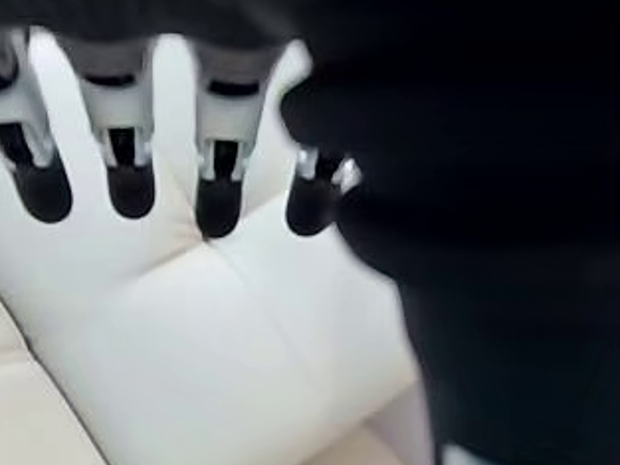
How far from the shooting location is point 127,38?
0.076 metres

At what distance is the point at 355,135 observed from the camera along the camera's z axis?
5.8cm

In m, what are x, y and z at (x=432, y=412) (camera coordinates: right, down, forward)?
(0.012, 0.018, 0.060)

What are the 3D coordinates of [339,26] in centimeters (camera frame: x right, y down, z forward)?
(0.2, -1.7, 5.5)

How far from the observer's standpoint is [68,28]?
0.238ft

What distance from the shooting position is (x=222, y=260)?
458 mm

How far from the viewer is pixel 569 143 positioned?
49 millimetres

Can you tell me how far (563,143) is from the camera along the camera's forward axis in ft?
0.160

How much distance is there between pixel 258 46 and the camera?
0.081m

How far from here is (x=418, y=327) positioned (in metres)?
0.056

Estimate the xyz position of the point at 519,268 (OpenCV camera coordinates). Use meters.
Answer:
(0.016, 0.003, 0.051)

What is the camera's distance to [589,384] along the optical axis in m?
0.049
